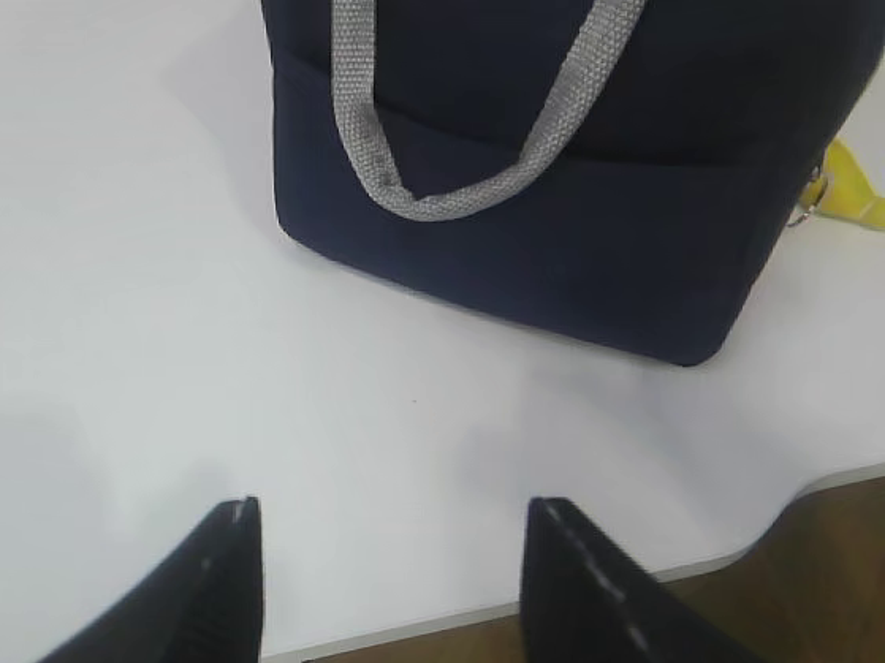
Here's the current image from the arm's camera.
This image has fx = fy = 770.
how should the end effector move to reach the bag at pixel (553, 231), relative to itself -> 6.2 cm to the right, 1.2 cm up, 19.2 cm forward.
